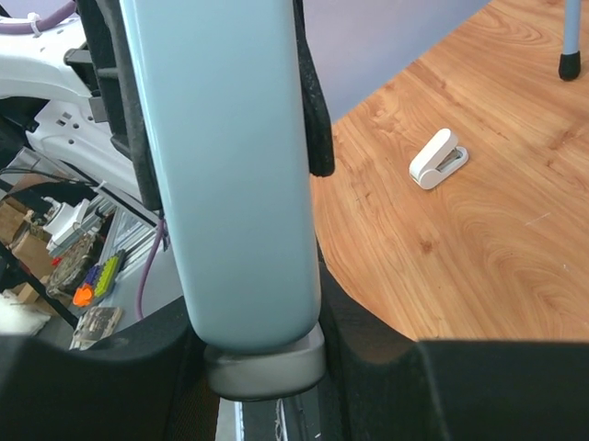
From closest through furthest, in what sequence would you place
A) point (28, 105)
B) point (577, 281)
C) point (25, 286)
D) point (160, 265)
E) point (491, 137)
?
point (577, 281) < point (28, 105) < point (491, 137) < point (160, 265) < point (25, 286)

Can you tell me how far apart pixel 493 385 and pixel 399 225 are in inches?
17.35

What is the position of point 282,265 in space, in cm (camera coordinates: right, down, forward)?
(-0.2, 0.8, 7.5)

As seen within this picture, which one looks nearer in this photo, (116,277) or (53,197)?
(116,277)

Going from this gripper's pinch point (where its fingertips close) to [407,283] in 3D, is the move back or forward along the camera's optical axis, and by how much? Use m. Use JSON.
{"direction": "forward", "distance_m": 0.258}

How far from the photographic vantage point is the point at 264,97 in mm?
66

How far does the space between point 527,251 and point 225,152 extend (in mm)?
357

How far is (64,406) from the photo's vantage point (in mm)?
33

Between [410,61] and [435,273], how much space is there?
477 mm

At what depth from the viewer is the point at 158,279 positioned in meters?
0.76

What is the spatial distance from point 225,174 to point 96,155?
432mm

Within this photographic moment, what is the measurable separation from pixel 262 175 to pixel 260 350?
36 millimetres

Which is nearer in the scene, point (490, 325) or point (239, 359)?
point (239, 359)

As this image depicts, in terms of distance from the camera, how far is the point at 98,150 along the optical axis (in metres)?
0.44

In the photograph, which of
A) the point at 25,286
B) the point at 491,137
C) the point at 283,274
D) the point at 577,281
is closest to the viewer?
the point at 283,274

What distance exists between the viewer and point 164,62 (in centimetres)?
6.4

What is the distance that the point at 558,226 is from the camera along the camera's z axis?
34.5 centimetres

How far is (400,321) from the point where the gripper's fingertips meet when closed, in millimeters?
275

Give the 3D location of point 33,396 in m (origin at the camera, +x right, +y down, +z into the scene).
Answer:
(-0.021, 0.014, 0.031)

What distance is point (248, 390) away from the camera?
0.08 metres

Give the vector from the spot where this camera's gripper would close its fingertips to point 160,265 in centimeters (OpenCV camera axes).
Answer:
(-26.1, 7.1, 64.1)

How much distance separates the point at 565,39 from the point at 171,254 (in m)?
0.70

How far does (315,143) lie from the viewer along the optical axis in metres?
0.08

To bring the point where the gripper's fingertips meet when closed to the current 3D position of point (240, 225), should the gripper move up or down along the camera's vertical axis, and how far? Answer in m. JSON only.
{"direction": "up", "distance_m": 0.018}

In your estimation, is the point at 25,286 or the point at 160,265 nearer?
the point at 160,265

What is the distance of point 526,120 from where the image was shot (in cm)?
43.3

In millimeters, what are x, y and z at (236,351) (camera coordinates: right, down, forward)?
(-12, 27, 80)
